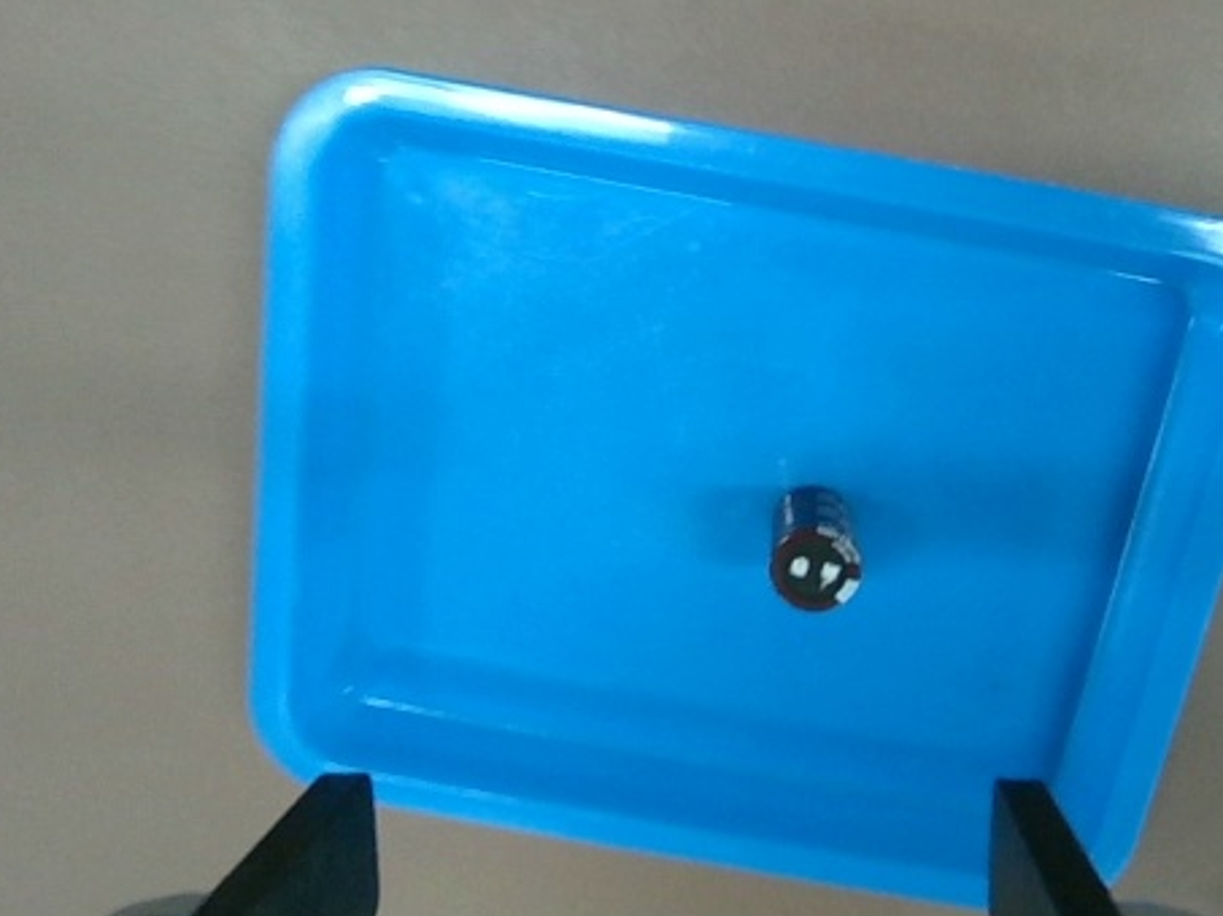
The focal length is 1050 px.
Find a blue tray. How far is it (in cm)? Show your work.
Location: (568, 333)
Edges: (263, 417), (1219, 581)
Size in pixels = √((1219 - 263)² + (581 - 417)²) = 970 px
True size ≈ 33.3 cm
Distance from the camera = focal length × true size / size in pixels = 1050 × 33.3 / 970 = 36.0 cm
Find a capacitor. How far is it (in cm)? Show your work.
Location: (813, 552)
Edges: (773, 548), (857, 548)
Size in pixels = 857 - 773 = 84 px
True size ≈ 2.7 cm
Distance from the camera = focal length × true size / size in pixels = 1050 × 2.7 / 84 = 33.8 cm
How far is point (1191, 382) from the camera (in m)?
0.36
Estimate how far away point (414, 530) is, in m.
0.39
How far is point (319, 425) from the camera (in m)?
0.37
